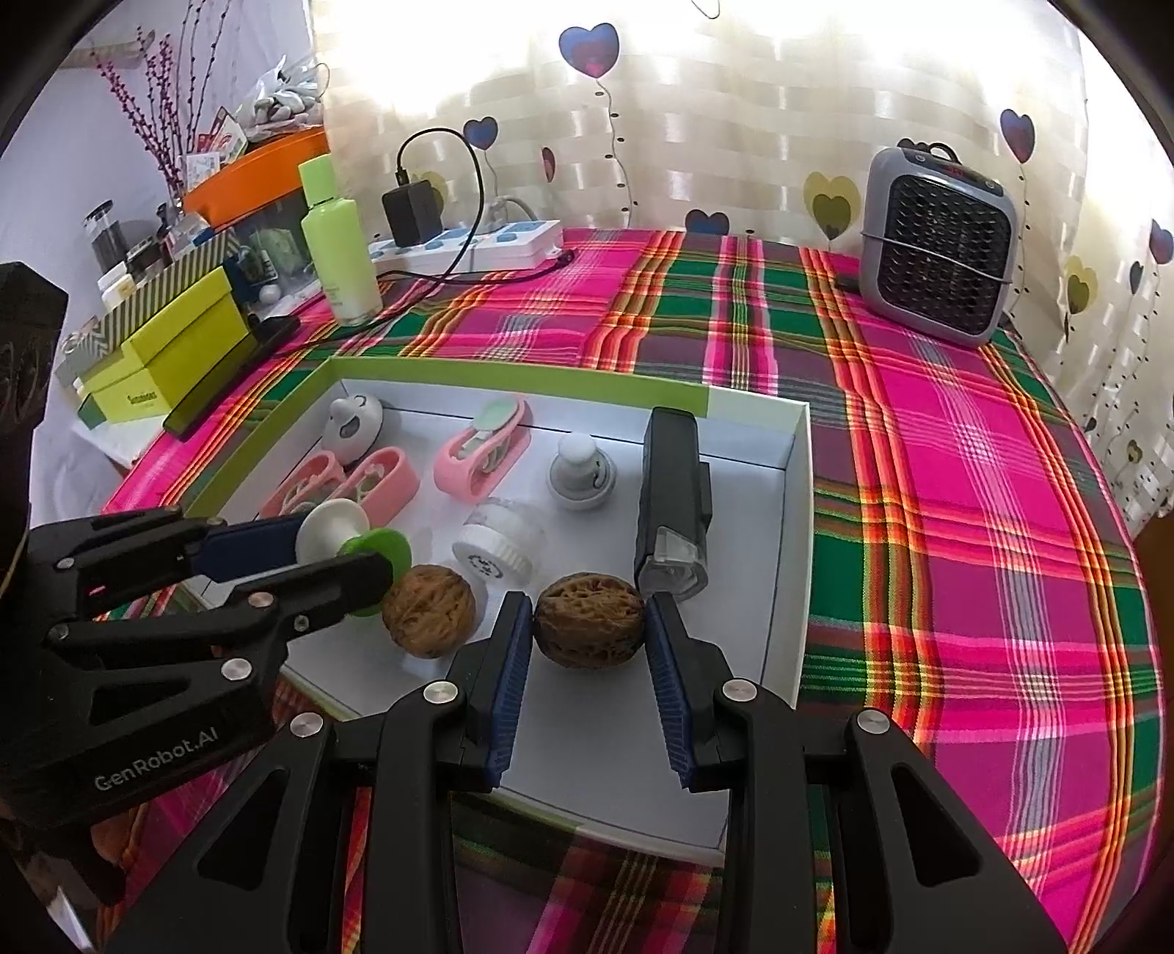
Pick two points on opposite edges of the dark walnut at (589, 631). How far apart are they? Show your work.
Physical size ≈ 2.6 cm
Endpoints: (589, 573), (589, 668)
Size in pixels = 668 - 573 = 95 px
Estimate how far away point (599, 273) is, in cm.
32.6
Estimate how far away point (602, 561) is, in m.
0.154
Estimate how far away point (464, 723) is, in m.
0.073
